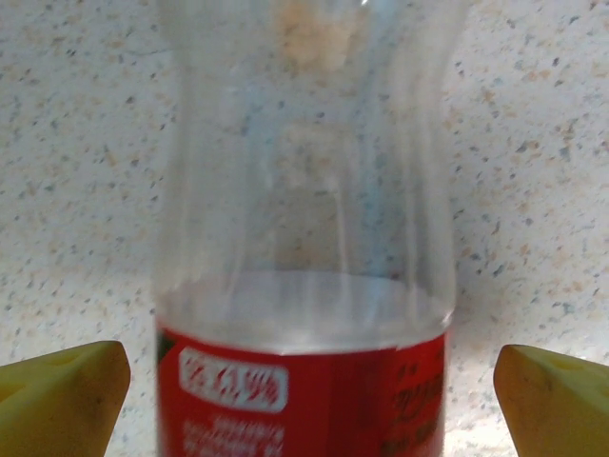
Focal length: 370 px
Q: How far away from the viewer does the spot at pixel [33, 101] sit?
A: 14.9cm.
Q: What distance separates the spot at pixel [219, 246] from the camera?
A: 13.6cm.
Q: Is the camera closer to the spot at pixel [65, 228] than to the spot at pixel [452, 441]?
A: No.
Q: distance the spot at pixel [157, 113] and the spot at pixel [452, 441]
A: 15.5cm.
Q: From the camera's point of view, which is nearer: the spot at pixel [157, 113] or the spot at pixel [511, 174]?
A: The spot at pixel [511, 174].
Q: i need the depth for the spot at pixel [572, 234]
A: 11.1cm.
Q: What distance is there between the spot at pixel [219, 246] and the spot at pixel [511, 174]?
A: 10.0cm.
